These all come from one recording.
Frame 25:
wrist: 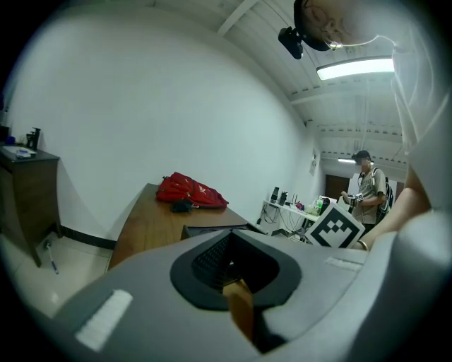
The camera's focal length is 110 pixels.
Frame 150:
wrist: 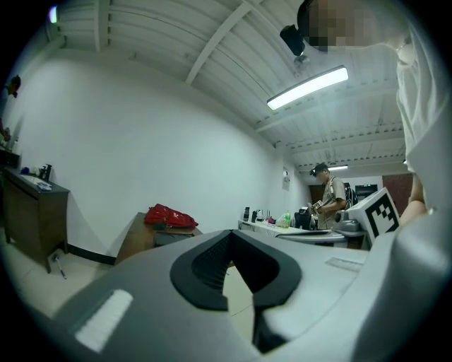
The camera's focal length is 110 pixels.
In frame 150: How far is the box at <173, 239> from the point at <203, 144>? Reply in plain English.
roughly 131 cm

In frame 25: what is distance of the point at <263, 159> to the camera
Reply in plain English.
Roughly 143 cm from the viewpoint.

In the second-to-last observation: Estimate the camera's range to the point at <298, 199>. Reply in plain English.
It's roughly 207 cm from the lens.

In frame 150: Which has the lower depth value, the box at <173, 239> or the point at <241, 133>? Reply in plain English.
The box at <173, 239>, it seems.

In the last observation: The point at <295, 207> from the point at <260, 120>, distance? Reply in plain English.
My estimate is 296 cm.

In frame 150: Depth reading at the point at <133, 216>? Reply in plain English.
About 91 cm.

